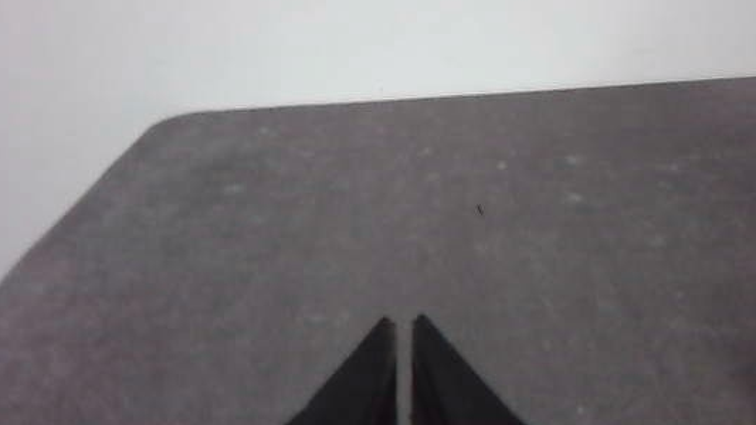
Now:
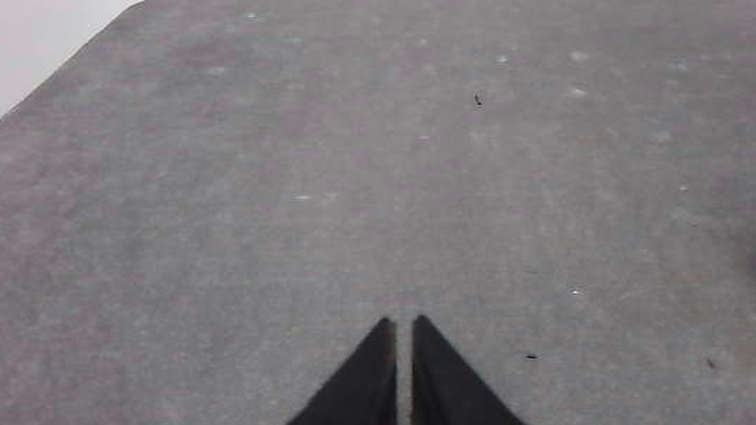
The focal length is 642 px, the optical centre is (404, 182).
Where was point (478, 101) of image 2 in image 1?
[480, 210]
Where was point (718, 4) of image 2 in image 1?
[705, 101]
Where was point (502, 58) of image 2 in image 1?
[502, 165]
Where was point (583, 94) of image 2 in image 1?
[580, 199]
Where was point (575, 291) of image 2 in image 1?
[579, 408]
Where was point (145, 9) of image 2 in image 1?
[165, 129]
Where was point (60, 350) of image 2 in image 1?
out of view
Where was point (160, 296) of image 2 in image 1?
out of view
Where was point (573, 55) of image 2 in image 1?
[569, 160]
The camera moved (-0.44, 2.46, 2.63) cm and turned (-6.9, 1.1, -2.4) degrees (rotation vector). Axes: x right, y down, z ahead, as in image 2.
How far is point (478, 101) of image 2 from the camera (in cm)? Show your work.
Match in image 1: (480, 210)
Lens distortion: small
Without the rotation = (480, 210) rotated by (6.9, -1.1, 2.4) degrees = (468, 136)
Disparity in y = 136 - 101 = 35 px
Pixels from centre = 136 - 182 = -46 px
Depth = (focal length × move down - pixels from centre × move ahead) / disparity = (642 × 2.46 - (-46) × 2.63) / 35 = (1579.32 - (-120.98)) / 35 = 1700.3 / 35 = 48.6 cm
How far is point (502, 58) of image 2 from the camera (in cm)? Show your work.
Match in image 1: (502, 165)
Lens distortion: small
Without the rotation = (502, 165) rotated by (6.9, -1.1, 2.4) degrees = (493, 91)
Disparity in y = 91 - 58 = 33 px
Pixels from centre = 91 - 182 = -91 px
Depth = (focal length × move down - pixels from centre × move ahead) / disparity = (642 × 2.46 - (-91) × 2.63) / 33 = (1579.32 - (-239.33)) / 33 = 1818.65 / 33 = 55.1 cm
